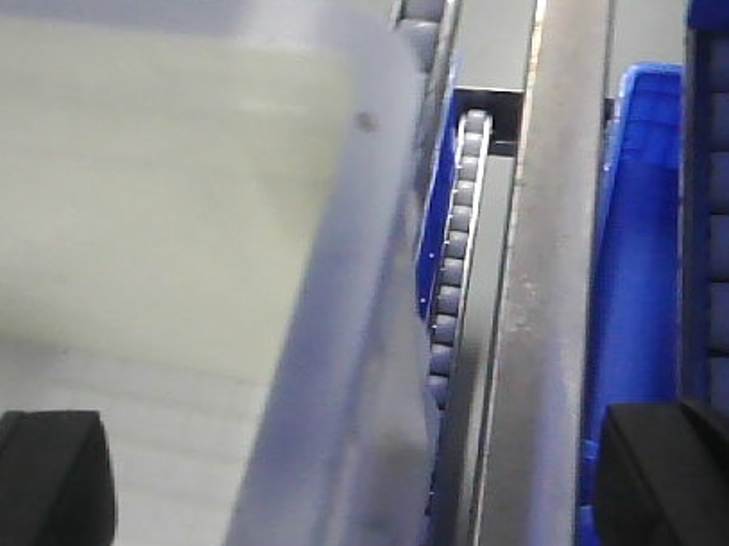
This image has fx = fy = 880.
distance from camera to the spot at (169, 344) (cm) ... 38.8
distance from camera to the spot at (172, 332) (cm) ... 37.5
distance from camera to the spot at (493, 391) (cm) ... 35.6
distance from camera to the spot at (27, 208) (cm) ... 30.7
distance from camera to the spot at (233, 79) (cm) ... 22.6
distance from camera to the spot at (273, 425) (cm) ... 17.5
